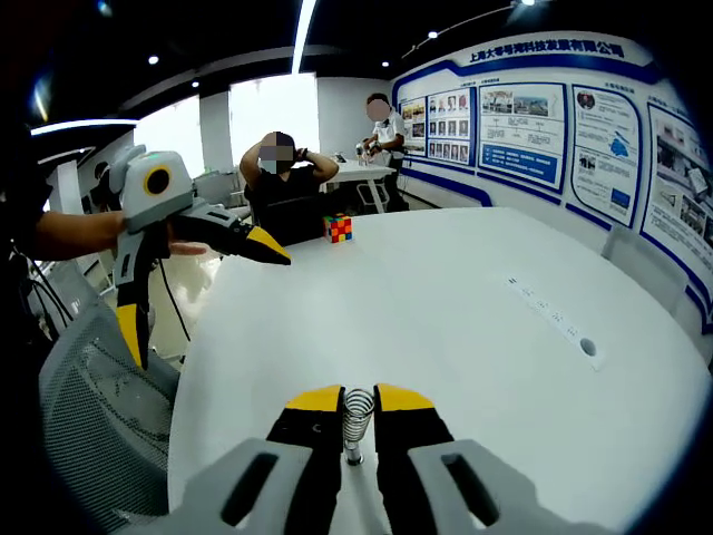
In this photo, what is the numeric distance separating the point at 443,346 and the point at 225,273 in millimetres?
463

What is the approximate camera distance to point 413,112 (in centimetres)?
325.5

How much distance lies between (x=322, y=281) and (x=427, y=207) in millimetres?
3533

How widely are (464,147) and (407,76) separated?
6.770ft

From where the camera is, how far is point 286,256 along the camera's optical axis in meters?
0.205

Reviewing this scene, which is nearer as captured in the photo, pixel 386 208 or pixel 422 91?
pixel 386 208

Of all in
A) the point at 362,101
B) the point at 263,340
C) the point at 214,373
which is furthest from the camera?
the point at 362,101

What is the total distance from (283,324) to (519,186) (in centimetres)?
251.2

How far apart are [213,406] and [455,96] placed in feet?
11.632

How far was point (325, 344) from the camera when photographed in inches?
11.69

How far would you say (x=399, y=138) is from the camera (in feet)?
7.191

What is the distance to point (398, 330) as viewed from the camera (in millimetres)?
315

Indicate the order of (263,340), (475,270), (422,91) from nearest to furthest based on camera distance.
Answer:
(263,340) < (475,270) < (422,91)

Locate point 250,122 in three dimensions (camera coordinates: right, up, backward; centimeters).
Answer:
(-208.5, 291.0, -339.4)

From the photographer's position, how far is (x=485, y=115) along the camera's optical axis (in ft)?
6.349

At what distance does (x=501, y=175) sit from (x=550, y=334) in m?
2.468

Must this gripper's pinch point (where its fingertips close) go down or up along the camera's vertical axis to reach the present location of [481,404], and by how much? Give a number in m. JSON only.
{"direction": "down", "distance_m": 0.078}

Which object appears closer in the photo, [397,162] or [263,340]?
[263,340]

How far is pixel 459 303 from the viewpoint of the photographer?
0.358 meters

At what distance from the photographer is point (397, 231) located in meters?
0.632

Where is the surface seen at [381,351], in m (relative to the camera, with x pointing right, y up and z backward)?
(0.027, -0.095, -0.285)

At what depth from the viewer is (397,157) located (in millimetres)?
2325

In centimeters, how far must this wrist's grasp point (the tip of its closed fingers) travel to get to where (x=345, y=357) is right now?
16.0

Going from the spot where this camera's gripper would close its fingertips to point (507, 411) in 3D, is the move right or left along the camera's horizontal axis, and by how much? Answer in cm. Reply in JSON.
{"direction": "right", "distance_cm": 15.7}

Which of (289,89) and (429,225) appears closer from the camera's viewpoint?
(429,225)

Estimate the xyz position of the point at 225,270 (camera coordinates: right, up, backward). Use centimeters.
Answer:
(-31.3, 1.3, -48.3)

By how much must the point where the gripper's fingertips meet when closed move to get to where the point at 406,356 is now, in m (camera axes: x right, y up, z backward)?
(0.053, -0.038, -0.151)
